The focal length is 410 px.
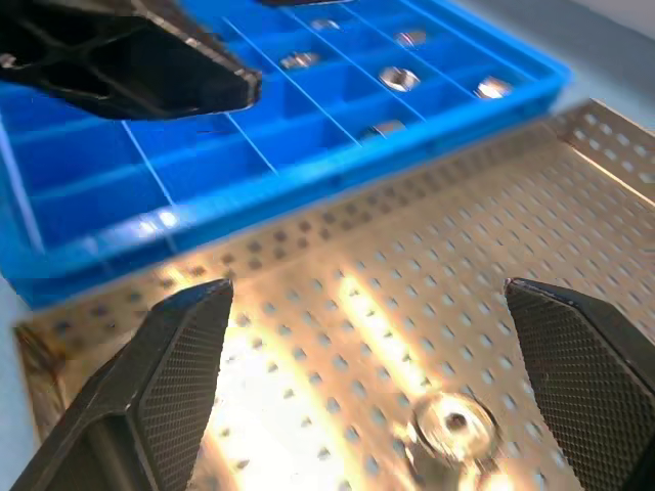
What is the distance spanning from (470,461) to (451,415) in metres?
0.019

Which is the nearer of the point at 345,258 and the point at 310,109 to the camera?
the point at 345,258

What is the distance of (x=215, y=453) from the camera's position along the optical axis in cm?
17.6

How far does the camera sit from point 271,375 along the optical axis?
0.659 feet

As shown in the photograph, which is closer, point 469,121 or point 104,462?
point 104,462

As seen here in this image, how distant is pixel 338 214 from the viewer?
231mm

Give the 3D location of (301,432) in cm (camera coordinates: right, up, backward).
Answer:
(-0.9, -8.6, -18.5)

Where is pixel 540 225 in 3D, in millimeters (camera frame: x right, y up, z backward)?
(157, 14, -287)

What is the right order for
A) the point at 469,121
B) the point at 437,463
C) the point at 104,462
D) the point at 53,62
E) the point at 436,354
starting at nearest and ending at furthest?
the point at 104,462
the point at 53,62
the point at 437,463
the point at 436,354
the point at 469,121

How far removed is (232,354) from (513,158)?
10.14 inches

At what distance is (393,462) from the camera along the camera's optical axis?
180mm

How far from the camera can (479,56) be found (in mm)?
362

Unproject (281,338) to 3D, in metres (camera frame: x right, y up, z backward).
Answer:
(-0.021, -0.049, -0.214)

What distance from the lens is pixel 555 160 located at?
33.2 cm

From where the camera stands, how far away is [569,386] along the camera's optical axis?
76 mm

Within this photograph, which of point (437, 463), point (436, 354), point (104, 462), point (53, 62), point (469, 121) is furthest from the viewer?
point (469, 121)

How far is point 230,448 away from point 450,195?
21.8cm

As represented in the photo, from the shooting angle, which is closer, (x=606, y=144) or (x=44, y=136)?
(x=44, y=136)

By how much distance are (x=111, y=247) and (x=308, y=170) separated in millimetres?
108

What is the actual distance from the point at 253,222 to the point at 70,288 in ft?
0.302

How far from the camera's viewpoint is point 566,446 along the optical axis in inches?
3.05

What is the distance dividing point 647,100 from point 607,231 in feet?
0.864

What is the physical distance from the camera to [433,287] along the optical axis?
244mm
